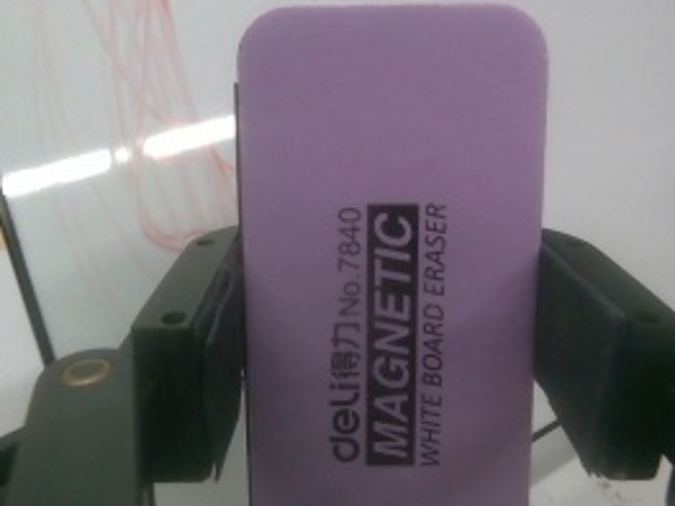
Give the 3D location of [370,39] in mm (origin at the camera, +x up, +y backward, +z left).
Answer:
(33, -85, -5)

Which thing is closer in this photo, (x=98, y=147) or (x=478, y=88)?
(x=478, y=88)

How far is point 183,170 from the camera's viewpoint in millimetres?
179

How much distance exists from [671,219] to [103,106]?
0.262m

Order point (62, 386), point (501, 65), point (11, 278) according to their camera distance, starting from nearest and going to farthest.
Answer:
1. point (62, 386)
2. point (501, 65)
3. point (11, 278)

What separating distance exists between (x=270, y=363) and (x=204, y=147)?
4.39 inches

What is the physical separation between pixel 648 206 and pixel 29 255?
26.5 centimetres

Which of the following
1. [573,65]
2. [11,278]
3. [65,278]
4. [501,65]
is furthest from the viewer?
[11,278]

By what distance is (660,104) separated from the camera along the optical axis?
284 mm

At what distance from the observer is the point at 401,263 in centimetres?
8.8

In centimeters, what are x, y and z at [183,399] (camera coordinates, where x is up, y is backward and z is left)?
(-1.8, -7.0, 1.9)

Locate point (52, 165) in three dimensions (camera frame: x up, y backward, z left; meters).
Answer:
(0.026, -0.163, 0.085)

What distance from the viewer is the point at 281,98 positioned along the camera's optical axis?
0.087m

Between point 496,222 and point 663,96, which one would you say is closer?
point 496,222

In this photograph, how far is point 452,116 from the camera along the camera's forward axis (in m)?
0.085

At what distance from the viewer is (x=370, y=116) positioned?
0.283 ft

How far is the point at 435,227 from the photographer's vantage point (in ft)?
0.286

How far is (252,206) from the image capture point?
8.9 cm

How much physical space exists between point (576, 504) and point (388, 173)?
208 millimetres

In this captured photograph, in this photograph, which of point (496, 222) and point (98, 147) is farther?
point (98, 147)

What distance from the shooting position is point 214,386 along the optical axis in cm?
7.5

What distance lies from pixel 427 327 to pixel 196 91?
0.429ft

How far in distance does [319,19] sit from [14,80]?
4.74 inches
